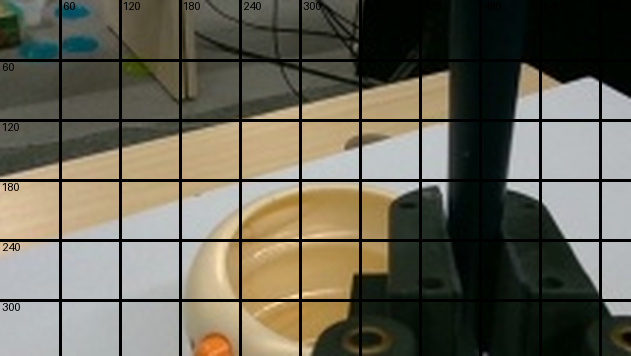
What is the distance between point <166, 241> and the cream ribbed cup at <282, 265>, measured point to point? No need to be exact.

Around 129 millimetres.

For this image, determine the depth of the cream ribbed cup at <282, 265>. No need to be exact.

That's 248 millimetres.

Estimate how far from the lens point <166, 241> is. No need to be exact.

Maybe 357 millimetres.

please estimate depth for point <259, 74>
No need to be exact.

Roughly 1935 millimetres from the viewpoint.

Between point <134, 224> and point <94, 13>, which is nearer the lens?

Point <134, 224> is nearer.

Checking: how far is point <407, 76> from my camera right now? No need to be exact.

About 1500 millimetres from the camera.

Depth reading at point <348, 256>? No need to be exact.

Maybe 255 millimetres.

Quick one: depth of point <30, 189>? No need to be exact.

Looks like 423 millimetres.

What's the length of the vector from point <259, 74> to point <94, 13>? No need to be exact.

About 652 millimetres, straight-line.

